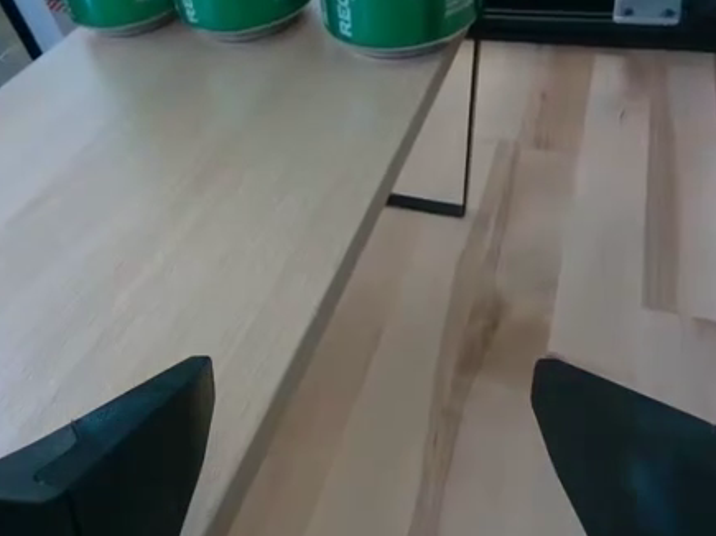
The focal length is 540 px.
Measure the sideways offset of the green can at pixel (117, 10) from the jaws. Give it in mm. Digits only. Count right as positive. -106
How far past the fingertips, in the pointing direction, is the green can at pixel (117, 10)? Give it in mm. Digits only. 174
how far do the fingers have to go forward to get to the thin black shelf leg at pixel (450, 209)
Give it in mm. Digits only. 260
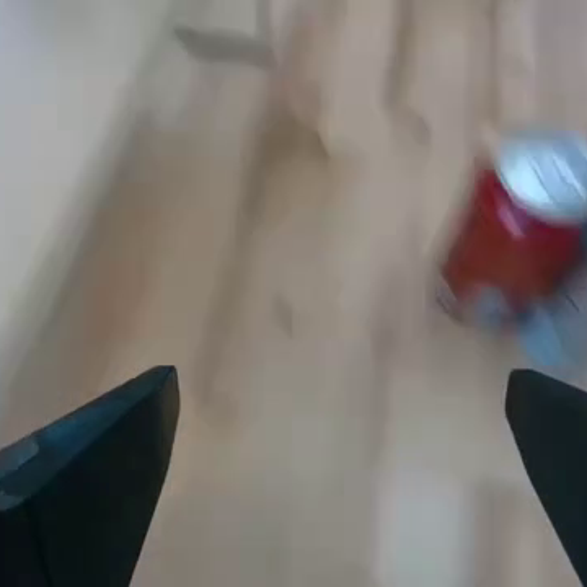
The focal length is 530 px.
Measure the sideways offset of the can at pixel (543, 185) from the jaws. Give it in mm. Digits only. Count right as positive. 107
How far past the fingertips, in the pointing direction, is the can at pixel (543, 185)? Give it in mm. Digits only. 158
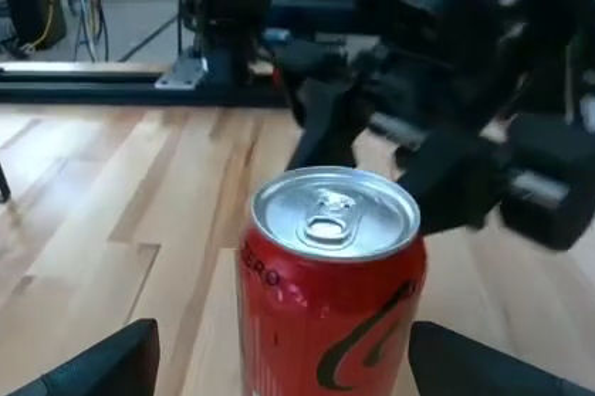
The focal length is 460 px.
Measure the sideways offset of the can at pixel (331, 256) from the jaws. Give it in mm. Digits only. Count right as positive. 15
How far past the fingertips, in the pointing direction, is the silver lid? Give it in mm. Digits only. 44
